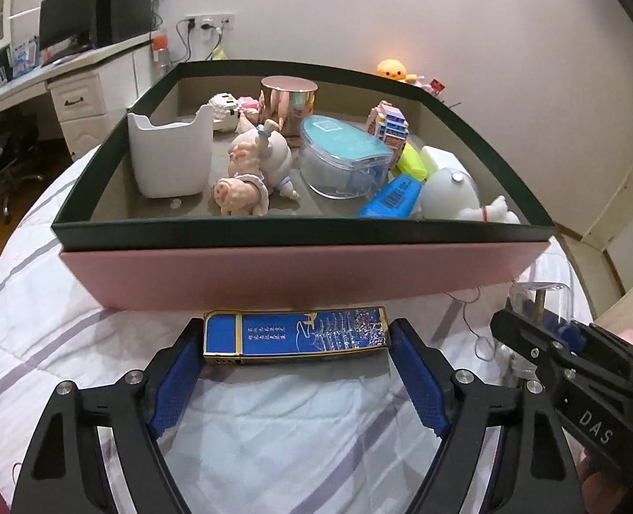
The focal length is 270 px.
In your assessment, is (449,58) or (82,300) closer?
(82,300)

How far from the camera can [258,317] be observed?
10.7cm

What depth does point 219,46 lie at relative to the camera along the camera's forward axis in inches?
35.47

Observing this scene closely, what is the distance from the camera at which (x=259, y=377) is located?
10.5 centimetres

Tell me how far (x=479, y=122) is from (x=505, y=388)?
1.658 meters

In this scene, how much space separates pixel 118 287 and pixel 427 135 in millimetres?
315

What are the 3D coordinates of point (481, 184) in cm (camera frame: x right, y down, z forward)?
(14.8, -6.3, 20.2)

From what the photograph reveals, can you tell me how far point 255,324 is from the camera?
10.5 cm

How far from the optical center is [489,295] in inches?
6.24

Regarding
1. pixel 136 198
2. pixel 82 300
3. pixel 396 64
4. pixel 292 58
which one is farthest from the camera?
pixel 292 58

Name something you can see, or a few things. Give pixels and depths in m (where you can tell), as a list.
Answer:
- teal-lidded clear case (342, 158)
- white holder (169, 158): 0.130 m
- monitor (67, 26)

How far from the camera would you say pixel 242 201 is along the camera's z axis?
122mm

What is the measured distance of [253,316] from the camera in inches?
4.22

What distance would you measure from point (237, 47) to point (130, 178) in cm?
127.3

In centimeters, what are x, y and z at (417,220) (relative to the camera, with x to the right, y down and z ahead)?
(3.8, -1.4, 9.6)

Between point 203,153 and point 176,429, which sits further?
point 203,153

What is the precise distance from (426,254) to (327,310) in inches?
1.92

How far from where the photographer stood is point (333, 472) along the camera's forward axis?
8.4cm
